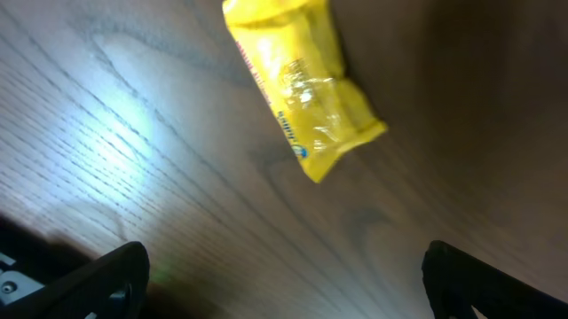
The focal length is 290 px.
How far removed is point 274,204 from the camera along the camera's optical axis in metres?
0.229

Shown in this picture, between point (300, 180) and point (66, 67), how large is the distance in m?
0.174

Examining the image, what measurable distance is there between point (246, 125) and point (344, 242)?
131 millimetres

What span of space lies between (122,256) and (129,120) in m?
0.139

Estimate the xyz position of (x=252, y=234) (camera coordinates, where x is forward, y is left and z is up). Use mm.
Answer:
(236, 24, -63)

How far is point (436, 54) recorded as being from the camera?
20.1cm

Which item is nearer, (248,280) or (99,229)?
(99,229)

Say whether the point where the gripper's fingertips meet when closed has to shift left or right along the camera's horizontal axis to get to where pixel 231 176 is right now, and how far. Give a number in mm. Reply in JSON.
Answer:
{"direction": "left", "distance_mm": 38}

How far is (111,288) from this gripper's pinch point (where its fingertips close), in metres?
0.049

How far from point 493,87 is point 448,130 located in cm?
4.4

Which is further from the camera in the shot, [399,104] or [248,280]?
[248,280]

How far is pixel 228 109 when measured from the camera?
20.0 centimetres

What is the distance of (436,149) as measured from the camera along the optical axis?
0.225 meters

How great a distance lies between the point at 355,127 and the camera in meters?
0.203

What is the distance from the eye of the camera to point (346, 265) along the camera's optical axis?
256mm

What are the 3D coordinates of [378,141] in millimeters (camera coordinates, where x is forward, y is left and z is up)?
(219, -74, 13)

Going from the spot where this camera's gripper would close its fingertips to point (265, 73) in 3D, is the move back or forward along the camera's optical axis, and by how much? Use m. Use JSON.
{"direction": "forward", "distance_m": 0.089}

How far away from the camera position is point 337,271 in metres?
0.257

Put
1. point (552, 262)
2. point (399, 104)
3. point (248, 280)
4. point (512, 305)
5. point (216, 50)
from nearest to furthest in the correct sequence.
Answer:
point (512, 305)
point (216, 50)
point (399, 104)
point (248, 280)
point (552, 262)

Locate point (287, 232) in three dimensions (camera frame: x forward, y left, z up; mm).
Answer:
(239, -5, -62)

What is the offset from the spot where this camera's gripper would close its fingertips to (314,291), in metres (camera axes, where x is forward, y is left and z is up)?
(0.168, -0.031, -0.087)

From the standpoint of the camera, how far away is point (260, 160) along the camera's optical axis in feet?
0.706

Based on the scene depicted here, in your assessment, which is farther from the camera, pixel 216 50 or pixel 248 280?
pixel 248 280

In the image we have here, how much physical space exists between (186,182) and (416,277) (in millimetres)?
226

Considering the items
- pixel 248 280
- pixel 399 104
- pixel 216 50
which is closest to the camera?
pixel 216 50

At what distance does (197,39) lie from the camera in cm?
18.3

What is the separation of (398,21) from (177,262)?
0.248 metres
